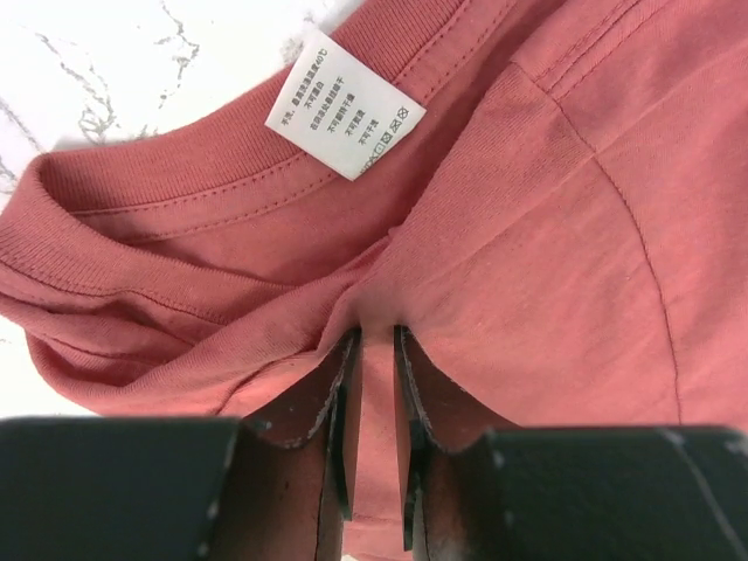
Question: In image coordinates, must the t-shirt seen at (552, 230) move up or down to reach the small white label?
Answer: up

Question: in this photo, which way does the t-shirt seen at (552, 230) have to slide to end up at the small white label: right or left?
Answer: left

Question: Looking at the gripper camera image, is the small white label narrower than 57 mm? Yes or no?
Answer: yes

